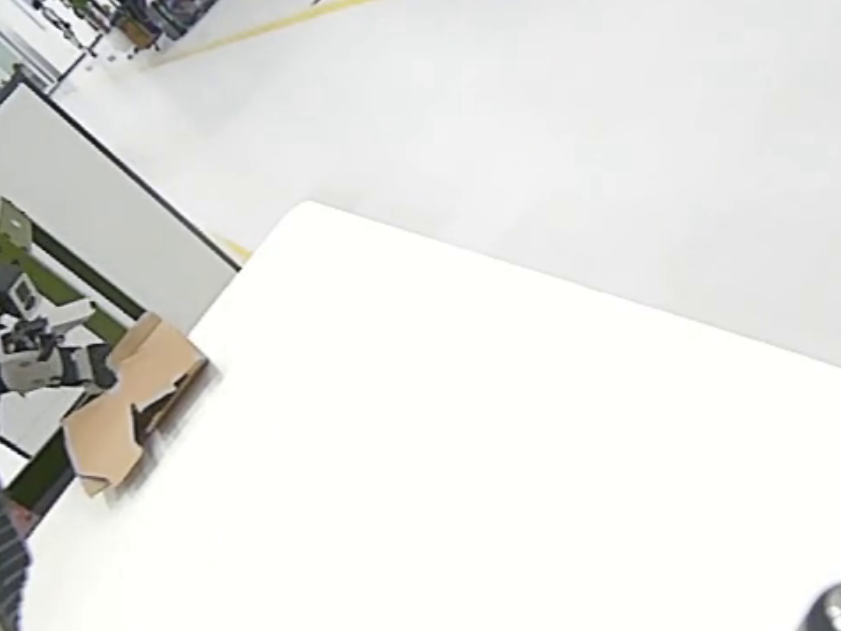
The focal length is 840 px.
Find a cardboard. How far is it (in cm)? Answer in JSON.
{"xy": [152, 362], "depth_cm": 76.9}
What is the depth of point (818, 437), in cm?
30.6
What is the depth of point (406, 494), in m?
0.46
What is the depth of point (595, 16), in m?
2.11
